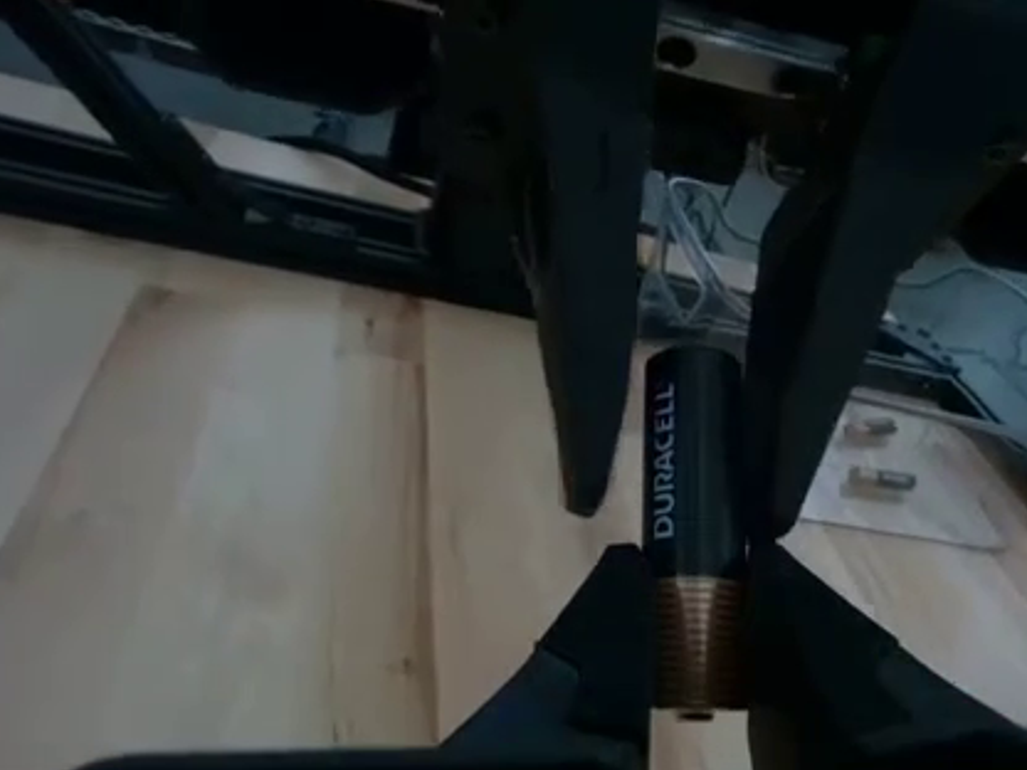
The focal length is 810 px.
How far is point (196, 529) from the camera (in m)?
0.285
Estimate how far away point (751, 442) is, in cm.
11.3
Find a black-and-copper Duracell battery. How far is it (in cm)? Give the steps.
Pixel: (692, 536)
Edges: (694, 346), (694, 716)
Size in the image = 716 - 346 = 370 px
Physical size ~ 5.0 cm
Depth = focal length * physical size / size in the image = 810 * 5.0 / 370 = 10.9 cm
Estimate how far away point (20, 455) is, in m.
0.285
